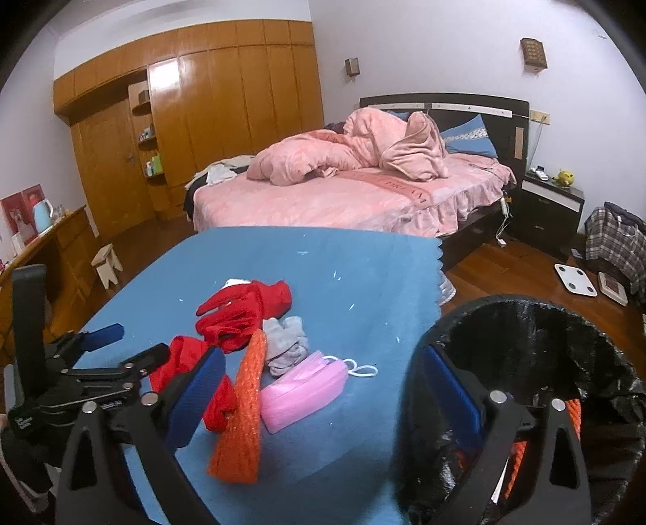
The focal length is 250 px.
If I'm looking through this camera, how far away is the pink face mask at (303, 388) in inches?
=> about 7.9 inches
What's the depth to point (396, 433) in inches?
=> about 6.7 inches
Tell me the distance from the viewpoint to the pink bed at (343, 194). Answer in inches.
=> about 34.5 inches
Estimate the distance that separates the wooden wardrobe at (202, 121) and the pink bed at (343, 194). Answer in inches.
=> about 104.2 inches
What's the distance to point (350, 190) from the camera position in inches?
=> about 36.2 inches
